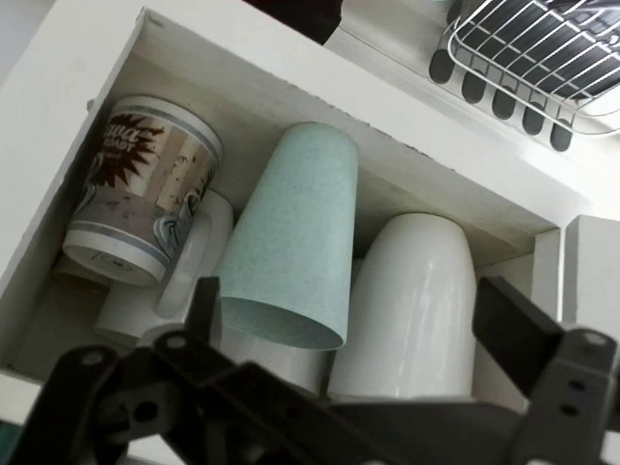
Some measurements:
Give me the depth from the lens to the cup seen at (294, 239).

0.257 m.

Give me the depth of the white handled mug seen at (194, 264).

0.354 m.

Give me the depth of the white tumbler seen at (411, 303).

0.332 m.

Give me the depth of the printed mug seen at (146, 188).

0.308 m.

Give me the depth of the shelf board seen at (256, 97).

0.297 m.

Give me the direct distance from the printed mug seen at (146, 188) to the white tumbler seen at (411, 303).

0.198 m.

